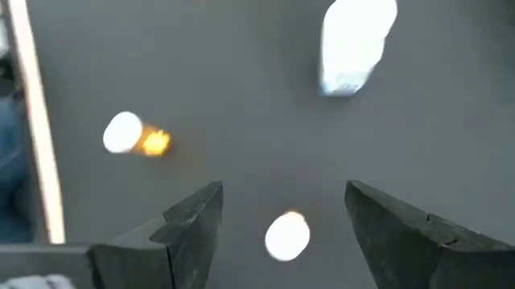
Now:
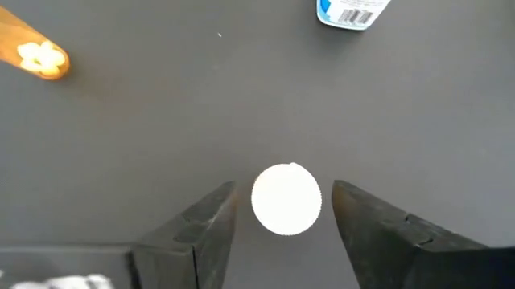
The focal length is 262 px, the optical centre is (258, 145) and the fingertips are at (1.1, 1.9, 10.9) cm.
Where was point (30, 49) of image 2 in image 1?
[151, 138]
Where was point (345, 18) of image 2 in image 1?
[342, 88]
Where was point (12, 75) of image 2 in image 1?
[133, 158]
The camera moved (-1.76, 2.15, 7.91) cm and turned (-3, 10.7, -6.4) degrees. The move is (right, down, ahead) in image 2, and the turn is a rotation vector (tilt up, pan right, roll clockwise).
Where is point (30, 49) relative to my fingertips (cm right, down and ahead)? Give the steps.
Match in image 1: (151, 138)
Lens distortion: small
With the camera's turn undone = (151, 138) rotated by (3, -10.7, 6.4) degrees = (90, 107)
Parallax in x = 90 - 30 = 60 px
Pixels from centre = 90 - 258 = -168 px
Depth = (focal length * move right - pixels from centre * move ahead) / parallax = (262 * (-1.76) - (-168) * 7.91) / 60 = (-461.12 - (-1328.88)) / 60 = 867.76 / 60 = 14.5 cm
Right of the camera ~ -12.8 cm
Down from the camera ~ -5.4 cm
From the fingertips = (right, down, depth) - fingertips = (-12.8, -5.4, 14.5) - (1.1, 1.9, 10.9) = (-13.9, -7.3, 3.6) cm
Is that point where the fingertips would close? no
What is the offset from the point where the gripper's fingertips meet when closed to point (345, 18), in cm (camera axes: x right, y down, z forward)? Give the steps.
Match in image 1: (342, 88)
Lens distortion: small
With the camera's turn undone = (342, 88) rotated by (3, -10.7, 6.4) degrees = (298, 83)
Parallax in y = 83 - 18 = 65 px
Pixels from centre = 83 - 145 = -62 px
Depth = (focal length * move down - pixels from centre * move ahead) / parallax = (262 * 2.15 - (-62) * 7.91) / 65 = (563.3 - (-490.42)) / 65 = 1053.72 / 65 = 16.2 cm
Right of the camera = (x - centre x) * depth / focal length = (345 - 258) * 16.2 / 262 = 5.4 cm
Down from the camera = (y - centre y) * depth / focal length = (18 - 145) * 16.2 / 262 = -7.9 cm
From the fingertips = (right, down, depth) - fingertips = (5.4, -7.9, 16.2) - (1.1, 1.9, 10.9) = (4.3, -9.8, 5.3) cm
Is that point where the fingertips would close? no
